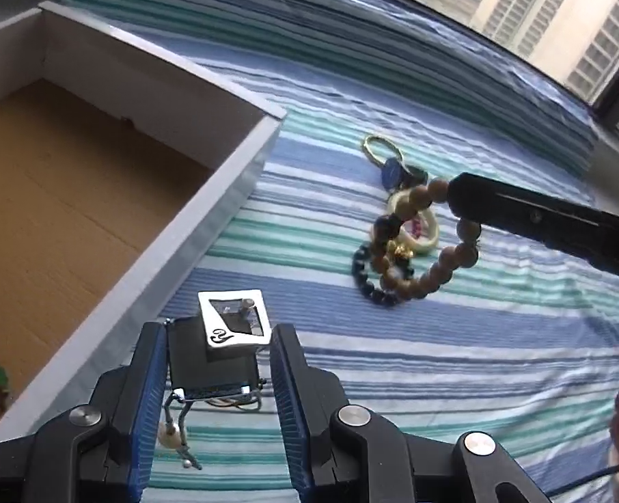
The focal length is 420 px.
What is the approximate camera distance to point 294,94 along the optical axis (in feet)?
1.903

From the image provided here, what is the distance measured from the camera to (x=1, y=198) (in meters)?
0.306

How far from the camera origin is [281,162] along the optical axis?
48.2 cm

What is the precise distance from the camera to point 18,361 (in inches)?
9.70

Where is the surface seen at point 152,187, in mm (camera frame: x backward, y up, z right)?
(-385, 62, -151)

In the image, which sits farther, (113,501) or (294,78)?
(294,78)

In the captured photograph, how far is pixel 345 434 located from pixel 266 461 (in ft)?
0.802

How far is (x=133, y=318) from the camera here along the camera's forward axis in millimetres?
239

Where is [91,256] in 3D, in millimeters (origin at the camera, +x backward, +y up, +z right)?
(-319, -6, -181)

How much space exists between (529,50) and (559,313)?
713mm

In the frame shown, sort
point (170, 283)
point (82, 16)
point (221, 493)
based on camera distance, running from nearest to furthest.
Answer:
1. point (221, 493)
2. point (170, 283)
3. point (82, 16)

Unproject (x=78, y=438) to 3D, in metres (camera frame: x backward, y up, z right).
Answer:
(-0.067, -0.037, -0.042)

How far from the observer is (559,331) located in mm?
539

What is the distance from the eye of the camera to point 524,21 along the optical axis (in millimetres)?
841

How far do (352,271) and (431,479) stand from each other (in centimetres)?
36.0

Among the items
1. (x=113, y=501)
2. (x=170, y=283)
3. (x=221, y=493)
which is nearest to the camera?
(x=113, y=501)

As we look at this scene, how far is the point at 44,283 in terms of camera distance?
0.941ft

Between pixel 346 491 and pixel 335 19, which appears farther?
pixel 335 19

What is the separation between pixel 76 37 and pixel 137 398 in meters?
0.429

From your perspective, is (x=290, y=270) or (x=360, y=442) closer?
(x=360, y=442)

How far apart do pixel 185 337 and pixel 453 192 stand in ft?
0.399

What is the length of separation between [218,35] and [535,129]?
0.699m

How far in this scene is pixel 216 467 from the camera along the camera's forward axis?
0.273m
